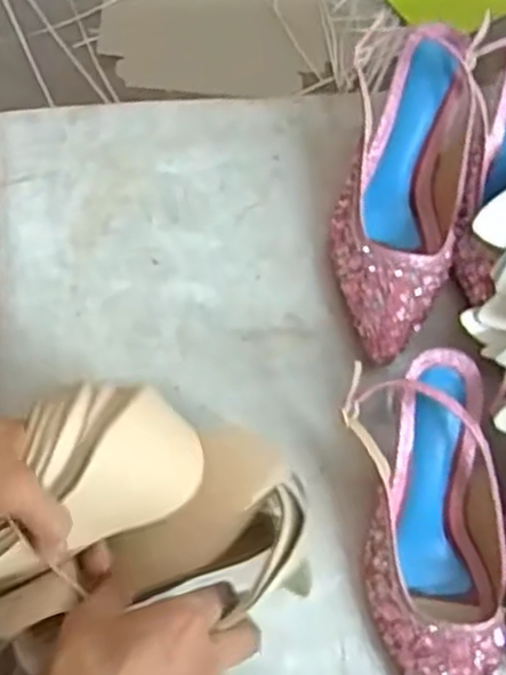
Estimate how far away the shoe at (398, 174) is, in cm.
59.3
